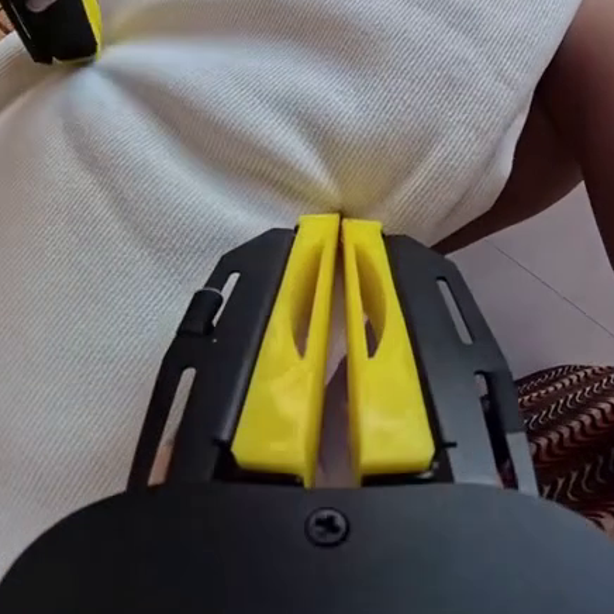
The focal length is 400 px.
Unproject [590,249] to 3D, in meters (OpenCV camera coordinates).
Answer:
(0.600, -0.094, 0.702)

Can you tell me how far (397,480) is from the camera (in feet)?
0.223

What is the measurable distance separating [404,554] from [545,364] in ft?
2.501

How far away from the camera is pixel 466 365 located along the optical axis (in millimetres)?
78

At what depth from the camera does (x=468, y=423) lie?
7.0cm

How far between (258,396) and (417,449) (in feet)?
0.102

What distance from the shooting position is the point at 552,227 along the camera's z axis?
703 millimetres

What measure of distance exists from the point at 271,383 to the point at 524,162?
1.198ft

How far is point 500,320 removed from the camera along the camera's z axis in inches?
26.83

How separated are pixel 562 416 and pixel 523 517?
42.0 cm

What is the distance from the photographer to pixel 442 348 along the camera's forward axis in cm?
8.1

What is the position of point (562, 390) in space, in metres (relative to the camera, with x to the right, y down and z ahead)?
(0.331, 0.126, 0.459)

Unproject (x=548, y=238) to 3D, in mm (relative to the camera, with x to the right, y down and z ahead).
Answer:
(488, -120, 700)

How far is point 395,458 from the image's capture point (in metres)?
0.067

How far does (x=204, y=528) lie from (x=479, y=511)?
4.0 cm

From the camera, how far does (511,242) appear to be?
2.285 feet

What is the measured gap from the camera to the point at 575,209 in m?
0.709
